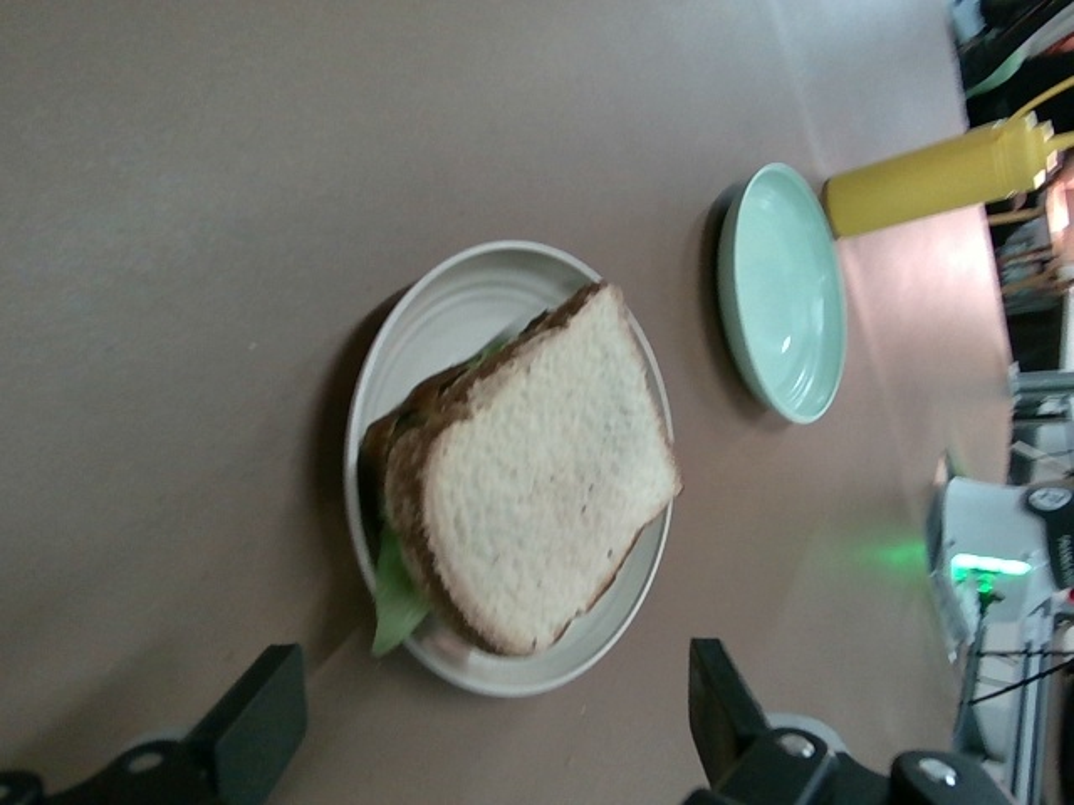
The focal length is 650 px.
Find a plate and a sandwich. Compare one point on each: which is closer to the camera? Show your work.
Plate: pixel (440, 317), depth ≈ 28.7 cm
Sandwich: pixel (537, 487), depth ≈ 24.0 cm
Comparison: 24.0 < 28.7
Closer: sandwich
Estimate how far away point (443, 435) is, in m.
0.213
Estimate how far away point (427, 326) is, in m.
0.282
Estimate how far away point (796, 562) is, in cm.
54.1
